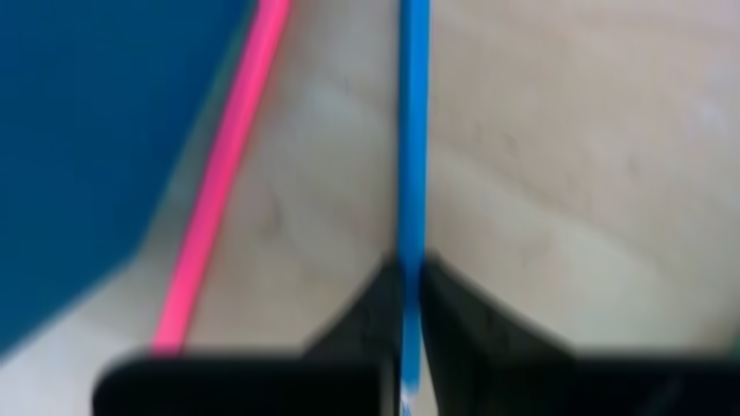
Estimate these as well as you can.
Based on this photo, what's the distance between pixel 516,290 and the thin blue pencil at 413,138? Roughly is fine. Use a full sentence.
In the real scene, pixel 516,290 and the thin blue pencil at 413,138 are separated by 53 mm, point to point.
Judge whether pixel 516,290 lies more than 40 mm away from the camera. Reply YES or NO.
YES
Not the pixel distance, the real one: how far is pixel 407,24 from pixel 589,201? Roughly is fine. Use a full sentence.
The direct distance between pixel 407,24 and pixel 589,201 works out to 68 mm.
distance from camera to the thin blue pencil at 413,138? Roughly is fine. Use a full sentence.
The camera is separated from the thin blue pencil at 413,138 by 96 mm.
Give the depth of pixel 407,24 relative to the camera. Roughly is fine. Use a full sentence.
The range from the camera to pixel 407,24 is 92 mm.
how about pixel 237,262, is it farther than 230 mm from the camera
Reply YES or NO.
NO
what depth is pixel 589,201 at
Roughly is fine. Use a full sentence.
The distance from the camera to pixel 589,201 is 102 mm.
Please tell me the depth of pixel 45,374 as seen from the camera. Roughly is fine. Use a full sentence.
The camera sees pixel 45,374 at a depth of 111 mm.
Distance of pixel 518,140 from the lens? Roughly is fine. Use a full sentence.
The distance from the camera to pixel 518,140 is 98 mm.
